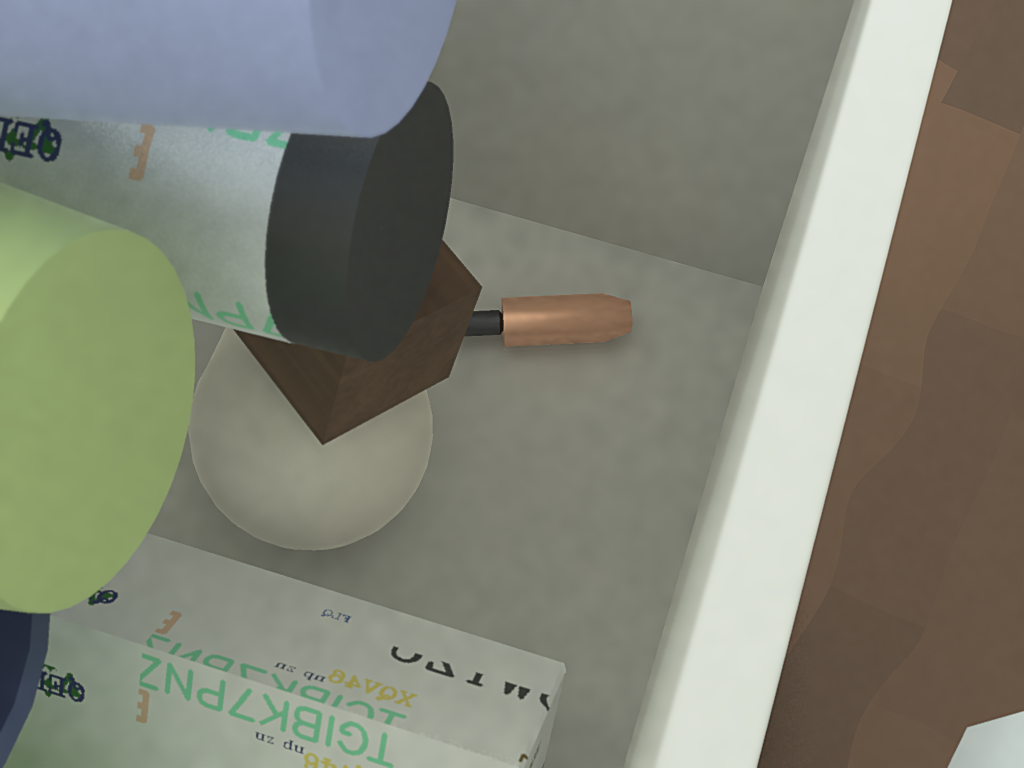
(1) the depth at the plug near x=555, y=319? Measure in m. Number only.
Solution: 0.413
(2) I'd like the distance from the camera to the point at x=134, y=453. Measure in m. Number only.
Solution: 0.257
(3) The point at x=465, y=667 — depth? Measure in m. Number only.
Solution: 0.333
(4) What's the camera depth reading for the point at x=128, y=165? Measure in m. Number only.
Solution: 0.282
